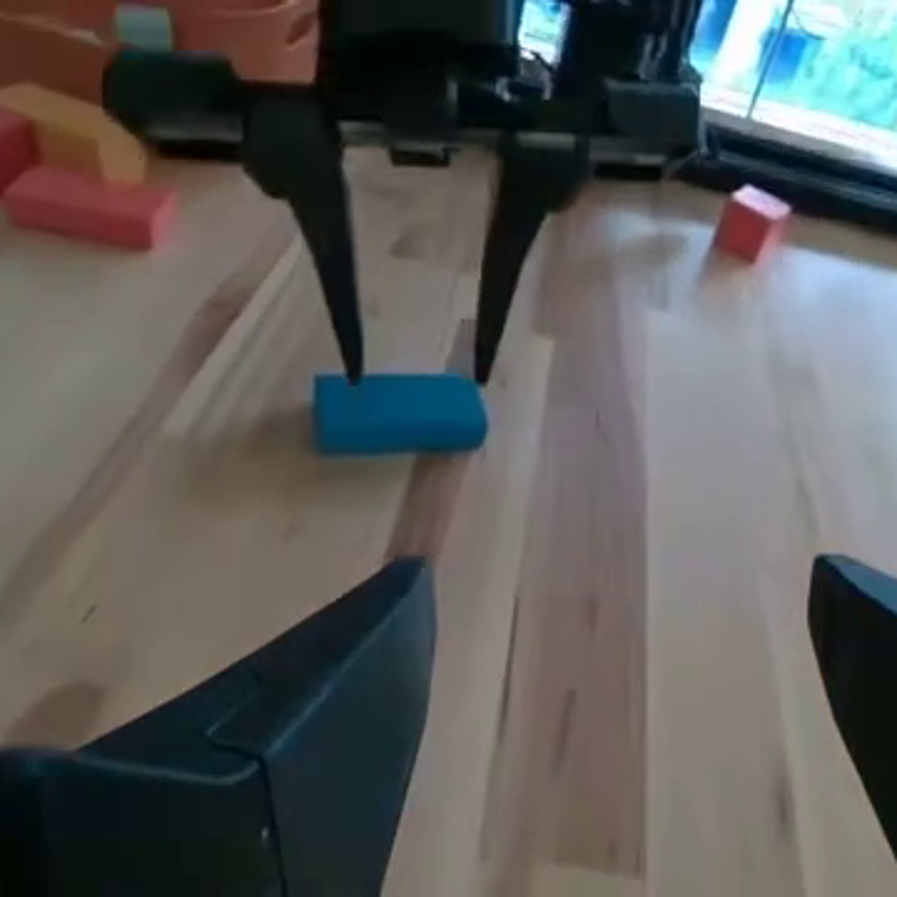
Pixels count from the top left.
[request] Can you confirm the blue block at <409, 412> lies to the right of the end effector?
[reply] No
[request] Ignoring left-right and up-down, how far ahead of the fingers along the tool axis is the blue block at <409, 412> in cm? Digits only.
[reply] 18.4
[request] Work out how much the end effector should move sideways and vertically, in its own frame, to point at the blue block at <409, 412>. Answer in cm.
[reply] 6.4 left and 3.5 down
